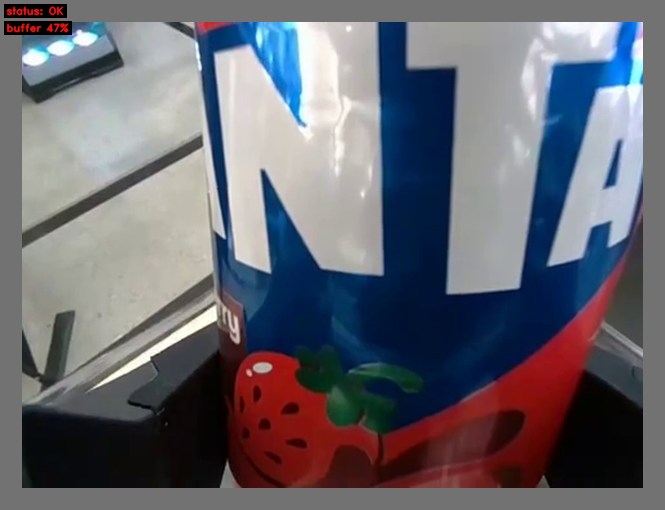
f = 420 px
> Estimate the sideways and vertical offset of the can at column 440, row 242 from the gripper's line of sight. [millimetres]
2 to the right, 40 up
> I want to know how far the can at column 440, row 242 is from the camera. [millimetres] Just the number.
51
